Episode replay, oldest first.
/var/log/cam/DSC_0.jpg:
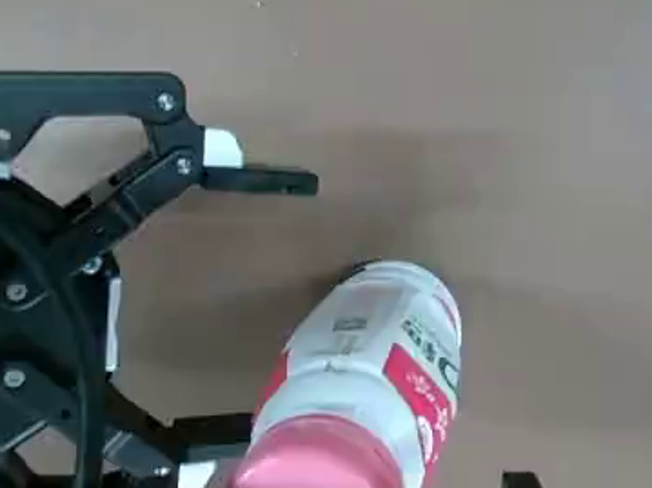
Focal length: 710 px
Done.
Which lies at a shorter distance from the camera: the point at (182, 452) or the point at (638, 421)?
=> point at (182, 452)
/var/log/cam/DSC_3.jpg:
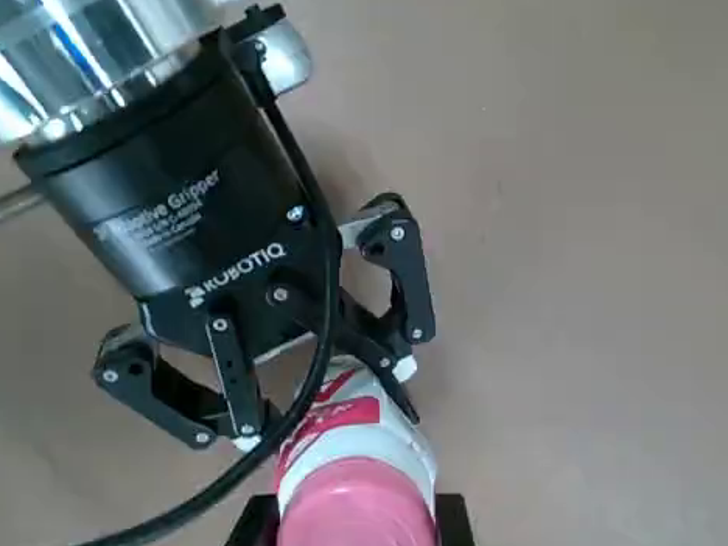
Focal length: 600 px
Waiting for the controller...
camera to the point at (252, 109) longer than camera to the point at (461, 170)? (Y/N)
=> N
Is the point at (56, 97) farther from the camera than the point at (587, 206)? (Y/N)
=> N
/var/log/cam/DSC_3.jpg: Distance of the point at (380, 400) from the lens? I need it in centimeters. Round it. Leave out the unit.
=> 19
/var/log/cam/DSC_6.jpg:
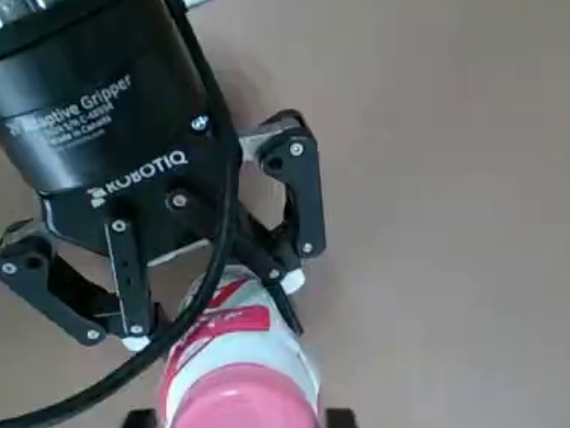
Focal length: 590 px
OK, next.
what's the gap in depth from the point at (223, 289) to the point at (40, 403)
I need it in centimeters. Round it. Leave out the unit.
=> 12
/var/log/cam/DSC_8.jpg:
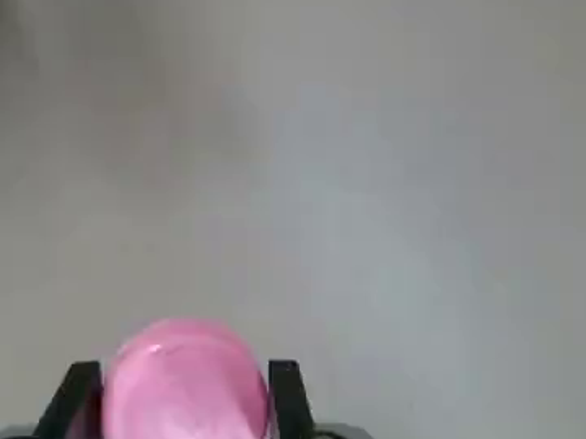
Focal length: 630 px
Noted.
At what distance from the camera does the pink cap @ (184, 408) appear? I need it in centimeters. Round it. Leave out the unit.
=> 14
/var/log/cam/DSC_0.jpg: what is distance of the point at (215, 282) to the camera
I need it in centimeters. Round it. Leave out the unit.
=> 36
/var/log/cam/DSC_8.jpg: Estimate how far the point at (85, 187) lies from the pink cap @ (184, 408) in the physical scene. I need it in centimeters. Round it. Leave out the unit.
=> 19
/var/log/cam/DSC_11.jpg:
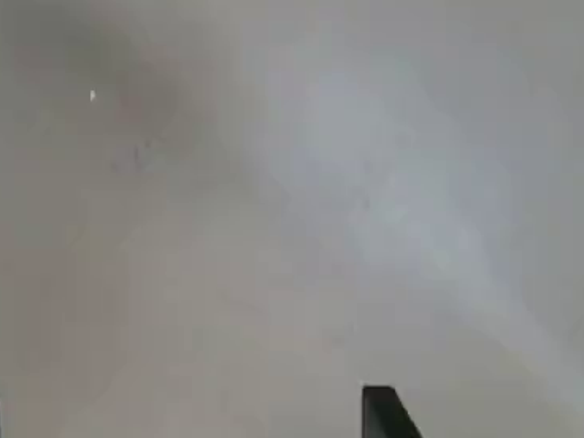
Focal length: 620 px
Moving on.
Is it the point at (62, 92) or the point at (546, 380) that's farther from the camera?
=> point at (546, 380)
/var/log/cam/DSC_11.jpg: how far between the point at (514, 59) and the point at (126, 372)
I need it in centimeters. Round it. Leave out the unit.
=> 35
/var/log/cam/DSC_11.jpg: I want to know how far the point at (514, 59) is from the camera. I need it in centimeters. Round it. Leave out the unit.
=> 42
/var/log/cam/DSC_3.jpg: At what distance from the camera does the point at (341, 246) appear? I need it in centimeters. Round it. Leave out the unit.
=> 19
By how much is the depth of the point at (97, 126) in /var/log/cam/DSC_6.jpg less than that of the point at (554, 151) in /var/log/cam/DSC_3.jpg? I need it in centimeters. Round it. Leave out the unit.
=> 18
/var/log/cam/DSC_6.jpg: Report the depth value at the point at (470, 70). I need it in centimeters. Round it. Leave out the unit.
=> 35
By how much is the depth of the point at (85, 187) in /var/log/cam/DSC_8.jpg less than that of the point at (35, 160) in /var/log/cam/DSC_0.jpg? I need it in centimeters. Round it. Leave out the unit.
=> 6
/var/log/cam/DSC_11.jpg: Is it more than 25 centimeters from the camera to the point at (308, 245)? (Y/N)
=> Y
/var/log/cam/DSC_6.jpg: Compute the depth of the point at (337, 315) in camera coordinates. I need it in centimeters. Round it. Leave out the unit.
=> 34
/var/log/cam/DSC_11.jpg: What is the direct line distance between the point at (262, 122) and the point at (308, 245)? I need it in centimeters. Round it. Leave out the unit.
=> 9
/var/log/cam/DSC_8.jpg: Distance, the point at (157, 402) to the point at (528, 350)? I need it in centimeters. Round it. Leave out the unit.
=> 27
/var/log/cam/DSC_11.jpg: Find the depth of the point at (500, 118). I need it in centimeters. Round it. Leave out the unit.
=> 43
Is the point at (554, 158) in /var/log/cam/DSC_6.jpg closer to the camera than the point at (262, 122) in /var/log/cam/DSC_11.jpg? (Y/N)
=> Y
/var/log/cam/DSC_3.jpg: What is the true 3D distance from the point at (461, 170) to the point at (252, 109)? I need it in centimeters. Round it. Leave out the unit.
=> 19
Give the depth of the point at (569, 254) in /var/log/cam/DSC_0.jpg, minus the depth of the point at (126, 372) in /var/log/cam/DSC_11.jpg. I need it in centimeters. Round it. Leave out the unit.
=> -12
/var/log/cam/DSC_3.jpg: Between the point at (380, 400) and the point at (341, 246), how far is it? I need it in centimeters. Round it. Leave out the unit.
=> 5
